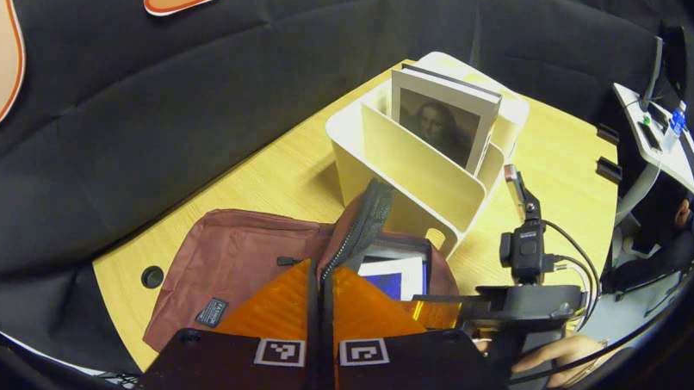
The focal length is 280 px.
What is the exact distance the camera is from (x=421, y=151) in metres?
0.378

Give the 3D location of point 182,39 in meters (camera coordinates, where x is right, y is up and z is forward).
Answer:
(-0.223, 0.238, 0.270)

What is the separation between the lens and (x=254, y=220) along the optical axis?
14.40 inches

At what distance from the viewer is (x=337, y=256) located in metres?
0.144

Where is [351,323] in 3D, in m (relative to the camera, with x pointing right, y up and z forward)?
(0.003, -0.055, 0.093)

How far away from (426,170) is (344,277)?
0.308 m

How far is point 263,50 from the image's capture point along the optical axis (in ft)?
1.277

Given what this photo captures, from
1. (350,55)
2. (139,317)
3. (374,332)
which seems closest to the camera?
(374,332)

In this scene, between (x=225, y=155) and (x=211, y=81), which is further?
(x=225, y=155)

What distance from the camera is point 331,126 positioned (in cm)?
36.7

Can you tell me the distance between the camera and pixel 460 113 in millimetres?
328

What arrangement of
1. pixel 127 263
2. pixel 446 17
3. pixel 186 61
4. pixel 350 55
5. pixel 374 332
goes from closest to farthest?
pixel 374 332, pixel 186 61, pixel 127 263, pixel 350 55, pixel 446 17

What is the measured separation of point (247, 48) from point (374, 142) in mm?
276

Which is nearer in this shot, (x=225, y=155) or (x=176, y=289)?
(x=176, y=289)

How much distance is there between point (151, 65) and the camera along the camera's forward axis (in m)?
0.265

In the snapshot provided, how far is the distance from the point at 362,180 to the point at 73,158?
1.444 feet

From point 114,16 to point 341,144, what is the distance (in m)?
0.365

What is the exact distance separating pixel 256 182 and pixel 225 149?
10.0cm

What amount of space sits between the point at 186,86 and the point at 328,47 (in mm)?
312

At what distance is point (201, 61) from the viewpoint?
1.054 ft

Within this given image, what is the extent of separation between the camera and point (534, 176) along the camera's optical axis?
48.7 centimetres

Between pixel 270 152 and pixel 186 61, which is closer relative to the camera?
pixel 186 61

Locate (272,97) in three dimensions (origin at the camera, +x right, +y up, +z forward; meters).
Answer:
(-0.143, 0.213, 0.486)
